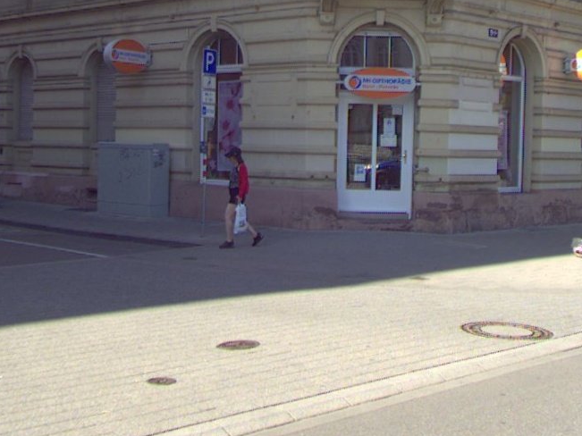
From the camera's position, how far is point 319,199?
1622 cm

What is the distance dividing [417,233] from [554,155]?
470 centimetres

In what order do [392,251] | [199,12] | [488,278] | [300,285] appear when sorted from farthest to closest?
[199,12], [392,251], [488,278], [300,285]

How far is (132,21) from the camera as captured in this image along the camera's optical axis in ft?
61.9

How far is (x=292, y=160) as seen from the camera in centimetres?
1647

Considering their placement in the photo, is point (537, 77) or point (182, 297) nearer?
point (182, 297)

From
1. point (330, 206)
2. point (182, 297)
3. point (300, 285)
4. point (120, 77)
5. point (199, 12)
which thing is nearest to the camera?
point (182, 297)

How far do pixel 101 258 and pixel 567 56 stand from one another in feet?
37.0

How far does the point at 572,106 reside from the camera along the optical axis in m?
19.0

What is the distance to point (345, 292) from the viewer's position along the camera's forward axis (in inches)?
385

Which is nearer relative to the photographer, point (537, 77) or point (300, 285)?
point (300, 285)

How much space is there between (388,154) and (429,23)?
427 centimetres

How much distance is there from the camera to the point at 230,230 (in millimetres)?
13966

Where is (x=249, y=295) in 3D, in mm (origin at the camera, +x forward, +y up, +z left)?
(9333, -769, 442)

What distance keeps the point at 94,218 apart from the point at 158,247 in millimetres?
3875

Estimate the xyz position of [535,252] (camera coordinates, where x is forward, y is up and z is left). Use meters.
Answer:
(13.79, -0.48, -3.67)

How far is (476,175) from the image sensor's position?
16.8 meters

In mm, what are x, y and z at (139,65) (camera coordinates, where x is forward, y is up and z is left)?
(18198, 3057, 3184)

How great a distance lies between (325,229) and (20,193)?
9.21m

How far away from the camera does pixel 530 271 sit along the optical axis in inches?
468

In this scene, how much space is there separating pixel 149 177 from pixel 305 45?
4217 mm

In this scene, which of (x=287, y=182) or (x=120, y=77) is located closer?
(x=287, y=182)

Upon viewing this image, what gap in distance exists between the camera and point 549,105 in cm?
1842
